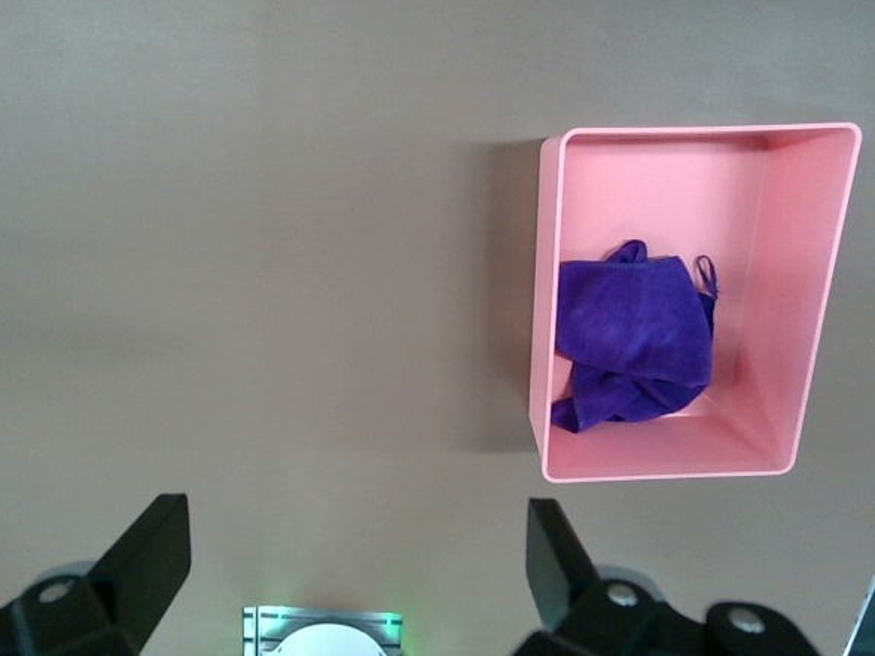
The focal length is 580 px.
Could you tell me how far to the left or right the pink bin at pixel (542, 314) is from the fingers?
0.148 m to the right, more or less.
